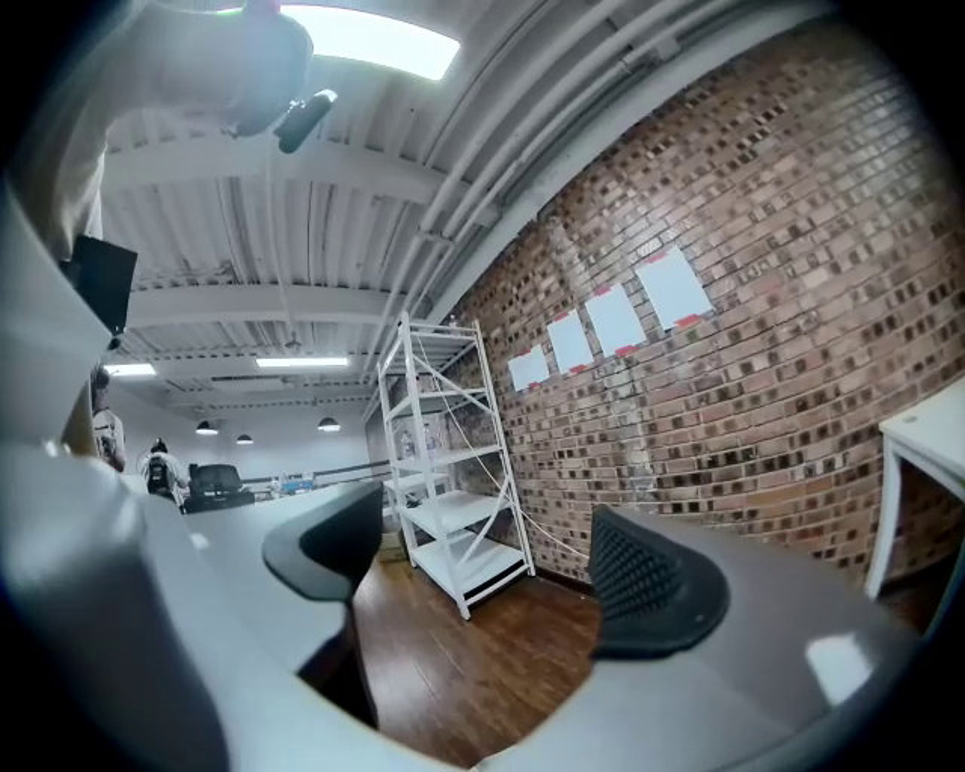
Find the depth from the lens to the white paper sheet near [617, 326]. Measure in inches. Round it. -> approximately 37 inches
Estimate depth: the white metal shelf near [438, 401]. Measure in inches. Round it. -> approximately 65 inches
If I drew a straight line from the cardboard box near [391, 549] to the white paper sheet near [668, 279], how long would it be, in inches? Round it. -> approximately 111 inches
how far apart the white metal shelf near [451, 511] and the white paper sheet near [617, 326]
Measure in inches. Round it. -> approximately 61 inches
